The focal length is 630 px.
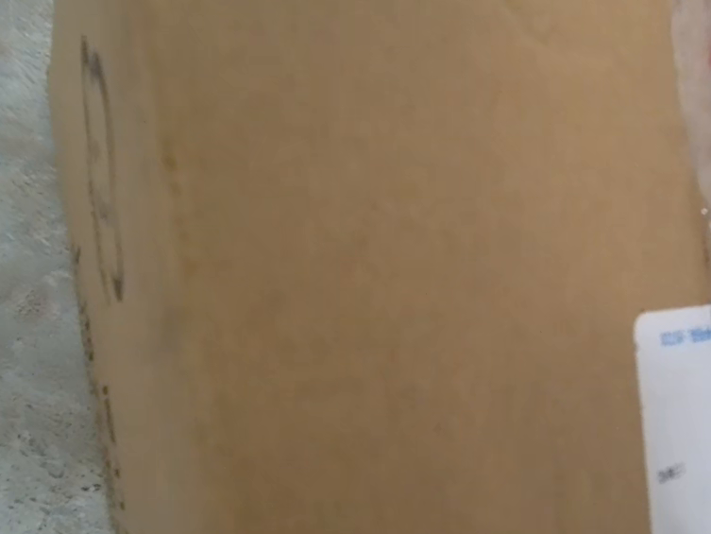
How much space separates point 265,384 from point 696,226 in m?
0.070

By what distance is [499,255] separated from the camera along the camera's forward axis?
7.5 cm

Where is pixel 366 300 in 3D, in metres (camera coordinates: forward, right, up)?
(0.066, 0.001, -0.004)

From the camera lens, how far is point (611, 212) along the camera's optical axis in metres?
0.084

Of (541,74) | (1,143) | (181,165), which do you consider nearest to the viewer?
(181,165)

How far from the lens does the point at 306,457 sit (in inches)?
2.37

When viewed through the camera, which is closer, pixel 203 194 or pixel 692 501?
pixel 203 194

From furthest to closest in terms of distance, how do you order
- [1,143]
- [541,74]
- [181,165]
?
[1,143] > [541,74] > [181,165]

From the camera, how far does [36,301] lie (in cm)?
16.5

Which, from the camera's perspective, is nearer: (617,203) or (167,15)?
(167,15)

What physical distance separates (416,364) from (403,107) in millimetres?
27

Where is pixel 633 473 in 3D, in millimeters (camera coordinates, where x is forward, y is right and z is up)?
(78, 37, -26)

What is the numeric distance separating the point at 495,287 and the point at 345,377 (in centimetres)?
2.2

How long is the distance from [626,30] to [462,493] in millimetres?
66

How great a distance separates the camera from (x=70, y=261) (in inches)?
6.68

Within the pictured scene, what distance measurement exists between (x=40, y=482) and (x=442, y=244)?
130mm

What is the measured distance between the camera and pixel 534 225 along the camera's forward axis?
78 mm

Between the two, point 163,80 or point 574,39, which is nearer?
point 163,80

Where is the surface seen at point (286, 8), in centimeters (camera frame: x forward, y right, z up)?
(6.9, -0.7, 2.4)

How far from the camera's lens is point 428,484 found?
0.212ft

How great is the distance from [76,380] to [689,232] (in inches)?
5.63

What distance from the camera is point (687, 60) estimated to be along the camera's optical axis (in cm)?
9.7

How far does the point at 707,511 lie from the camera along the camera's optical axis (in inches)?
3.32
